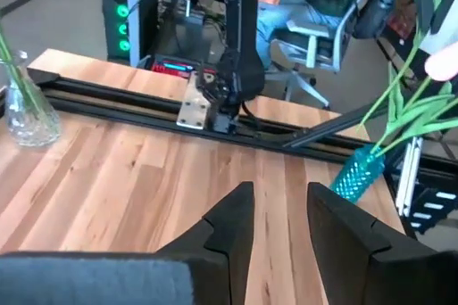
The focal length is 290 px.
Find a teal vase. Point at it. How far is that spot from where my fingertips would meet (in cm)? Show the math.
Where the fingertips would meet: at (284, 197), depth ~ 11.0 cm
Teal vase: at (363, 168), depth ~ 45.6 cm
Forward = object depth - fingertip depth = 45.6 - 11.0 = 34.6 cm
Right of the fingertips ~ 15.8 cm
Down from the fingertips ~ 1.4 cm
Straight-line distance = sqrt(forward**2 + right**2 + down**2) = sqrt(34.6**2 + 15.8**2 + 1.4**2) = 38.1 cm
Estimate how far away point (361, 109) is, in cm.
53.2
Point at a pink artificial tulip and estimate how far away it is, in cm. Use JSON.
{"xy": [446, 62], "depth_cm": 29.5}
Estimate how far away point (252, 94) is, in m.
0.50
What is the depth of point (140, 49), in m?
1.61
